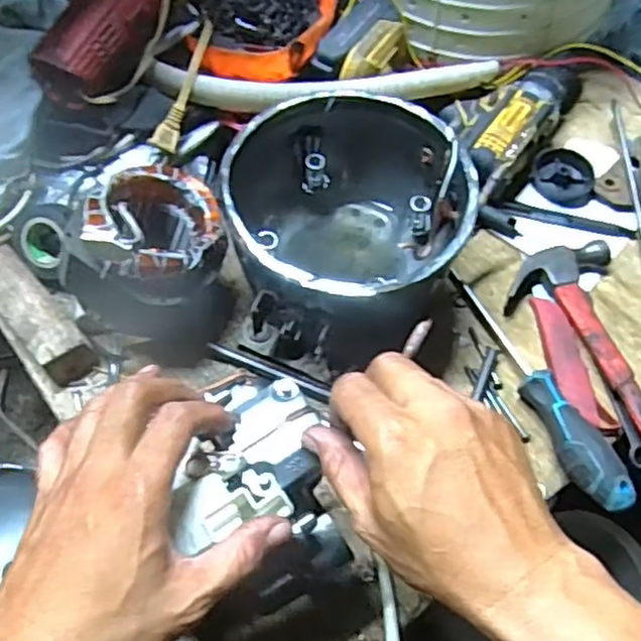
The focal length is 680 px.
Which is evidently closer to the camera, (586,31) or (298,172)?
(298,172)

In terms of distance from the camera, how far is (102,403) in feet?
1.17

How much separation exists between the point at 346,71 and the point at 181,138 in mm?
165

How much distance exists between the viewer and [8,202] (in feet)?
1.89

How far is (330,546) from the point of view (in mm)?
395

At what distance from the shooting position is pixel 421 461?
0.30 m

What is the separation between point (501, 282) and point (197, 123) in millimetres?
302

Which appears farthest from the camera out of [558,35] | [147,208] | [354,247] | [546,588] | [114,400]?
[558,35]

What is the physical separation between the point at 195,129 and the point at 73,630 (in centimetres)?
43.8

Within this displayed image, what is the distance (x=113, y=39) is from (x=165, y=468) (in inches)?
15.82

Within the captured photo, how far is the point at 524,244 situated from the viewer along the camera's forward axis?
60.0 cm

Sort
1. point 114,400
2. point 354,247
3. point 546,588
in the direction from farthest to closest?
point 354,247
point 114,400
point 546,588

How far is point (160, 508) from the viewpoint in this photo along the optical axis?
1.038 ft

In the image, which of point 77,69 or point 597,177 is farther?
point 597,177

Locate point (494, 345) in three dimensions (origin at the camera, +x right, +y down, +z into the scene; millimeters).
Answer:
(142, 20, 554)

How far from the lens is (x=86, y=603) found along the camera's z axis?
28.9 centimetres

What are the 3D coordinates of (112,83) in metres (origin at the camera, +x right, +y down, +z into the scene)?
(-0.175, -0.200, 0.573)

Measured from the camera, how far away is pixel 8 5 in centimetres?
58.7

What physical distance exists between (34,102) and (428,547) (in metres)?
0.50

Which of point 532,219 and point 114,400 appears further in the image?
point 532,219

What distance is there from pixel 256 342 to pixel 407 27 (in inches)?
14.68

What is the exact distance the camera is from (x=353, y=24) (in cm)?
64.8

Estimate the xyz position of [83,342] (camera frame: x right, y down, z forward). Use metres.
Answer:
(-0.184, 0.017, 0.529)
